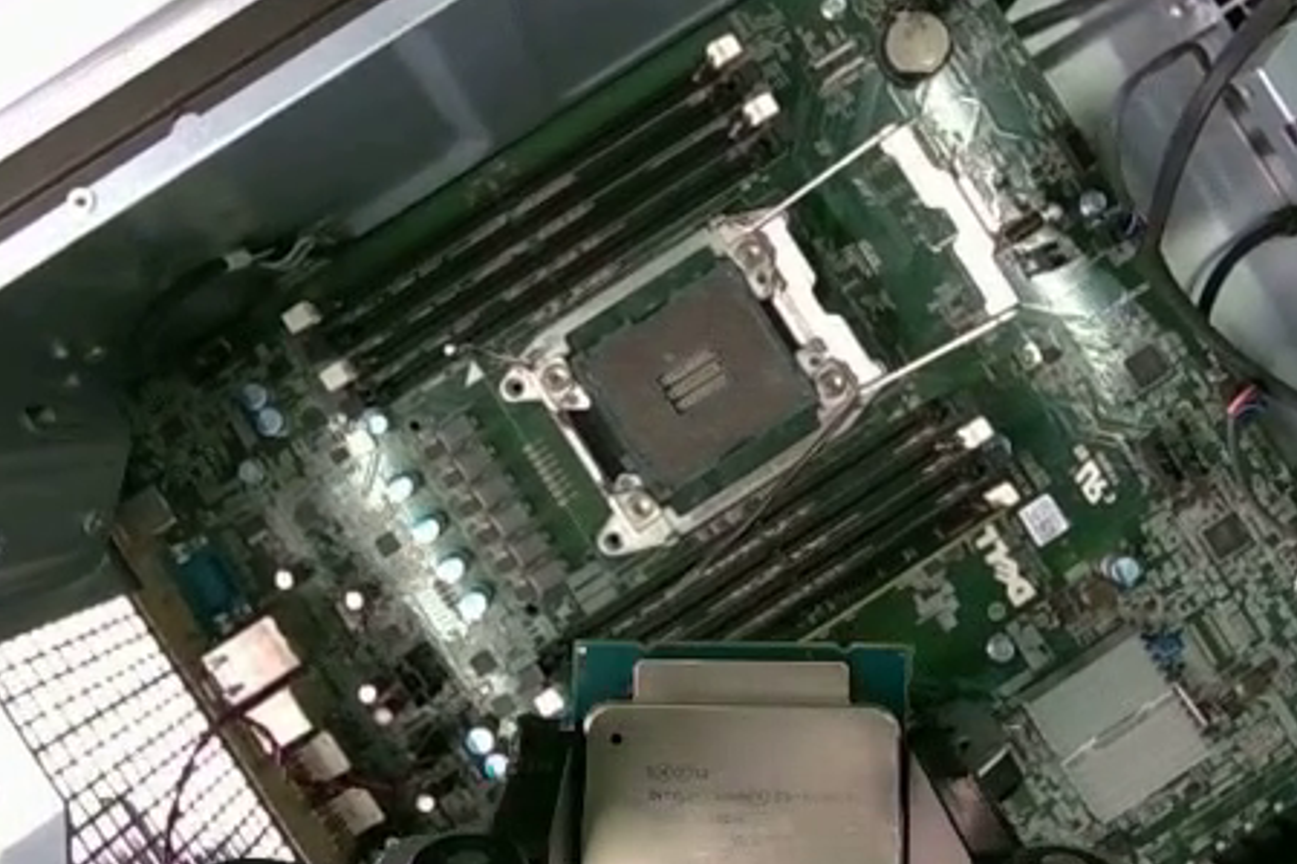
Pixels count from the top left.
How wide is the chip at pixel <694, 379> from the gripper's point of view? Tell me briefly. Looks like 0.062 metres.
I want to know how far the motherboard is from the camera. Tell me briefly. Roughly 0.350 metres from the viewpoint.
